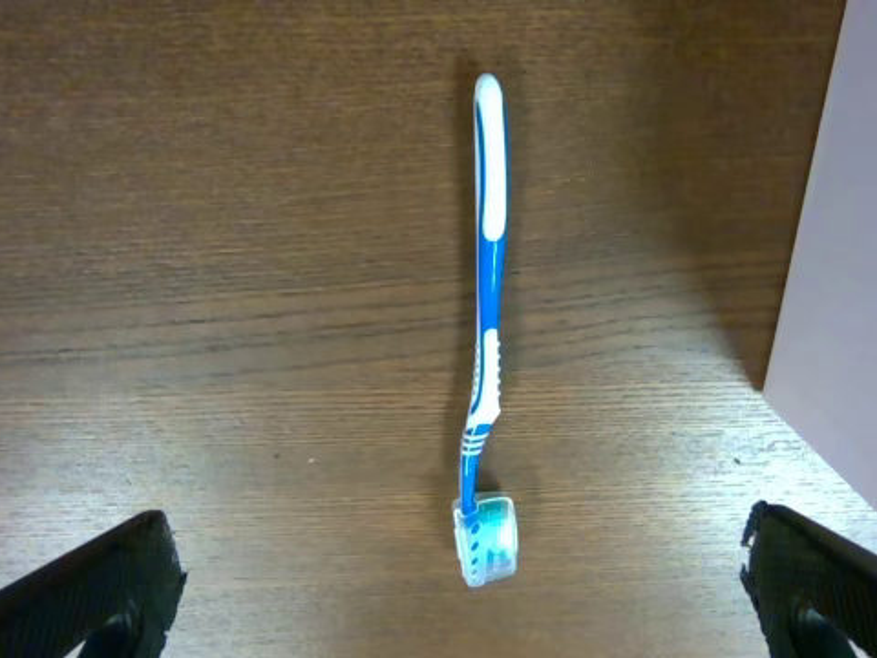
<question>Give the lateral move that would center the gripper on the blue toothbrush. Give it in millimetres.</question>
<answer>5mm right</answer>
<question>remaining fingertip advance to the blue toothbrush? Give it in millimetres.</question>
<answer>107mm</answer>
